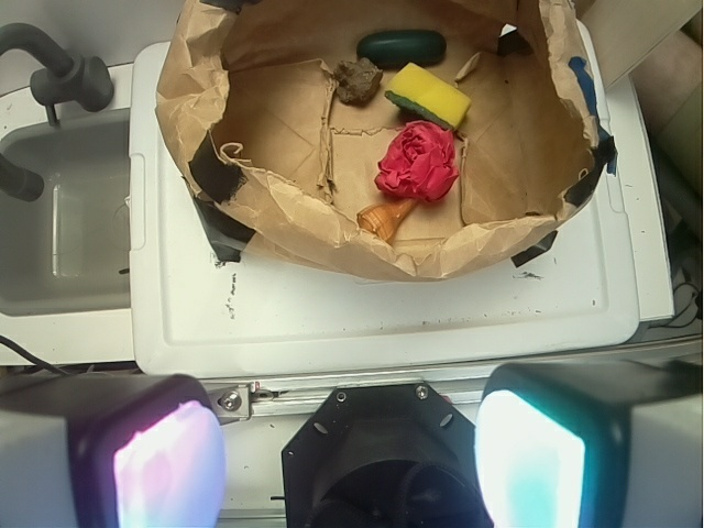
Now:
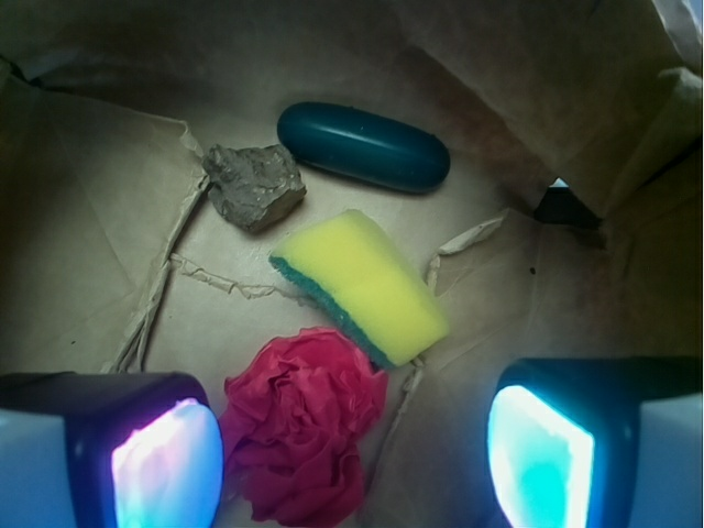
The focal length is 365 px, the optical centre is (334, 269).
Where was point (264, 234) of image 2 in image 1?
[367, 104]
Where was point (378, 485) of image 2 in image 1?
[466, 203]
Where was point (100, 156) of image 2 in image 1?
[274, 94]
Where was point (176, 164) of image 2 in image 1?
[315, 85]
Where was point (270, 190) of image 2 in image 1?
[370, 73]
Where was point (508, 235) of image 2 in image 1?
[487, 67]
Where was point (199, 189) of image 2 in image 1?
[332, 90]
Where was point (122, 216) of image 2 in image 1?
[296, 117]
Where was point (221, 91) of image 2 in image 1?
[322, 46]
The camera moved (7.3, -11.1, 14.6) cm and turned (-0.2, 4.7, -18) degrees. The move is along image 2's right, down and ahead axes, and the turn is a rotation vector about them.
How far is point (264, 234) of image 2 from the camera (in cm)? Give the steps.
Match in image 1: (367, 104)
Lens distortion: small
Corrected for the turn = (367, 104) rotated by (0.2, -4.7, 18) degrees = (387, 118)
Disparity in x = 387 - 264 = 123 px
Pixels from centre = 387 - 334 = 53 px
Depth = (focal length * move right - pixels from centre * move ahead) / disparity = (365 * 7.3 - 53 * 14.6) / 123 = (2664.5 - 773.8) / 123 = 1890.7 / 123 = 15.4 cm
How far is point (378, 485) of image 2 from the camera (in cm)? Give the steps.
Match in image 1: (466, 203)
Lens distortion: small
Corrected for the turn = (466, 203) rotated by (0.2, -4.7, 18) degrees = (447, 242)
Disparity in y = 242 - 485 = -243 px
Pixels from centre = 242 - 269 = -27 px
Depth = (focal length * move down - pixels from centre * move ahead) / disparity = (365 * (-11.1) - (-27) * 14.6) / (-243) = (-4051.5 - (-394.2)) / (-243) = -3657.3 / (-243) = 15.1 cm
